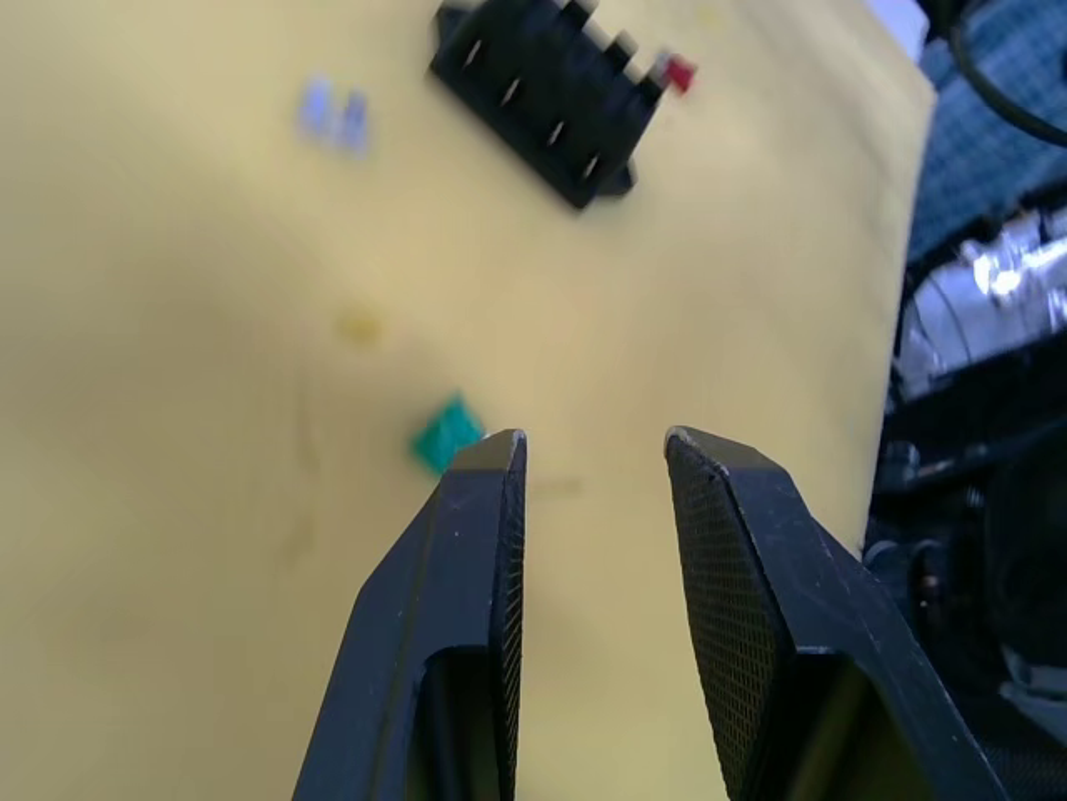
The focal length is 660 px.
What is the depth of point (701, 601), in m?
0.082
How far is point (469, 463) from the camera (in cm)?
7.9
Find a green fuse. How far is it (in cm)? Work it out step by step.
Pixel: (454, 429)
Endpoints: (421, 459), (472, 414)
Size in pixels = sqrt((472 - 421)^2 + (459 - 414)^2) = 68 px
Actual size ≈ 1.6 cm
Depth = focal length * actual size / size in pixels = 660 * 1.6 / 68 = 15.5 cm
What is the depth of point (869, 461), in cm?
26.6
